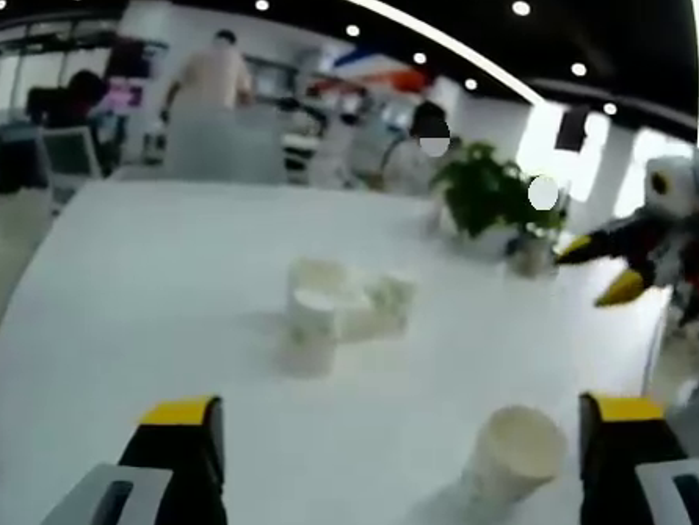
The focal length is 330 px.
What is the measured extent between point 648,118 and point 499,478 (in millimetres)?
5903

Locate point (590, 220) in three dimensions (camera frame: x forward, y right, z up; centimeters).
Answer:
(426.8, 378.2, 67.2)

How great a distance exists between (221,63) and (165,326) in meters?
2.354

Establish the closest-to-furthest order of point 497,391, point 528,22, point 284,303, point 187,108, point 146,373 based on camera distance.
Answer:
point 146,373, point 497,391, point 284,303, point 187,108, point 528,22

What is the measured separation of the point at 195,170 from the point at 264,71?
435.7 centimetres

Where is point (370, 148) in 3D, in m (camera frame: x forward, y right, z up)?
(2.800, 0.170, 0.998)

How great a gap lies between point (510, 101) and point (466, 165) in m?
6.012

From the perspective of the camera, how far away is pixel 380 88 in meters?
5.336

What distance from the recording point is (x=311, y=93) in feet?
15.946

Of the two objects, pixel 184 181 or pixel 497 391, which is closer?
pixel 497 391

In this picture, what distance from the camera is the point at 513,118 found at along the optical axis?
17.514 feet

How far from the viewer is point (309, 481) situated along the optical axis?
0.232m

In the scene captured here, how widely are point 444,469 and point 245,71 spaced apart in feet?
8.926

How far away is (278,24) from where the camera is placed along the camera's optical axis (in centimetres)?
416.0

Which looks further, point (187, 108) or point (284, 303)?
point (187, 108)

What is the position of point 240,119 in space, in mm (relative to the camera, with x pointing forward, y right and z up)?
(1061, -397, 495)

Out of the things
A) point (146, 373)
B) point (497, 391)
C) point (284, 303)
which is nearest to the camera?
point (146, 373)

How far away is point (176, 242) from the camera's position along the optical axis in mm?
579

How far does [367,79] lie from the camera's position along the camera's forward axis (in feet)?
17.008

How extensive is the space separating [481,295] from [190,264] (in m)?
0.558

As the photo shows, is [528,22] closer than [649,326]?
No

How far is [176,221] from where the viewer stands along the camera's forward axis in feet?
2.188

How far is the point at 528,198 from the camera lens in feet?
2.498
